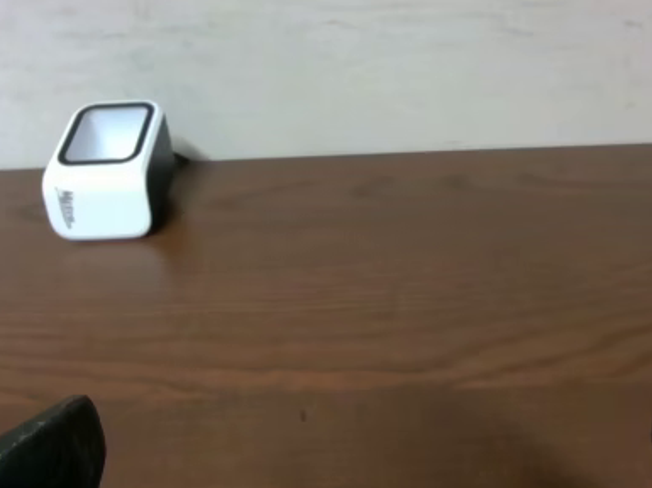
Q1. How far is the small white barcode scanner from the end of the gripper fingers (centimetres)? Round it.
A1. I'd put it at 42 cm.

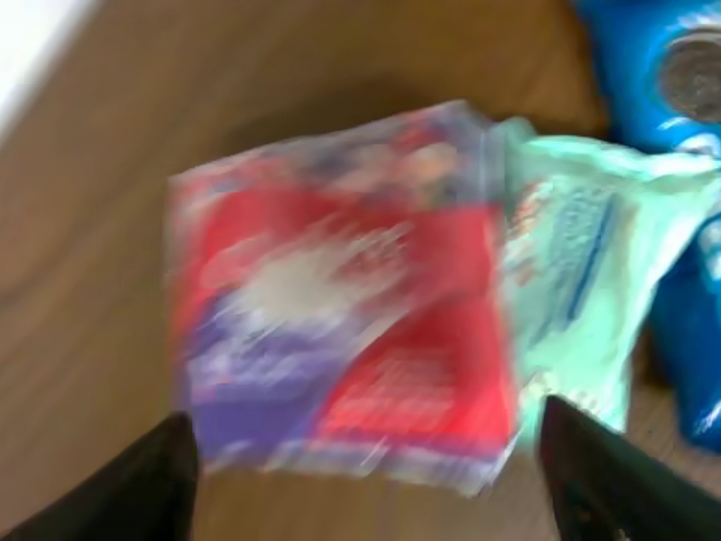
Q2. How far is the mint green packet at (586, 256) from the end of the gripper fingers (centimetres)? Round it.
A2. I'd put it at 13 cm.

